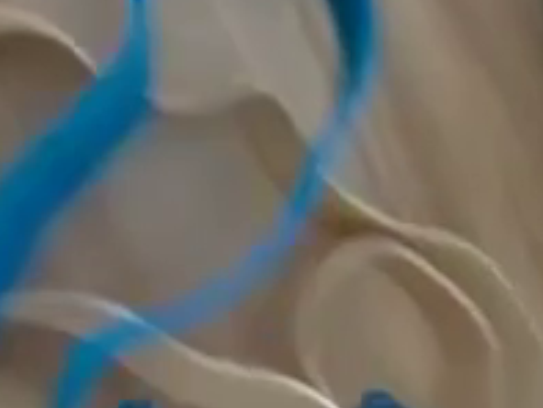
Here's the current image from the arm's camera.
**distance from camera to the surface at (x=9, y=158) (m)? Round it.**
0.15 m

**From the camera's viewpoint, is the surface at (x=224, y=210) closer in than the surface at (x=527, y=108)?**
yes

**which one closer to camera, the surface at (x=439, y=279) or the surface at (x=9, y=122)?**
the surface at (x=9, y=122)

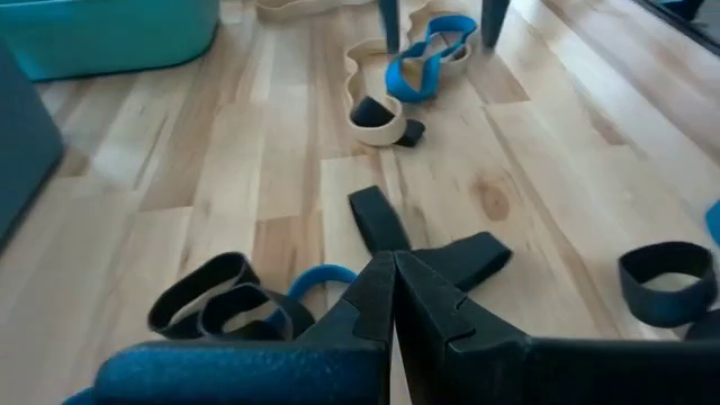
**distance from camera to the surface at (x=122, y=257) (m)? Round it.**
0.22 m

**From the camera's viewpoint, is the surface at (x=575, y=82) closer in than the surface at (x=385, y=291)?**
no

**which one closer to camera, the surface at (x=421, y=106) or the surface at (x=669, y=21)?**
the surface at (x=421, y=106)

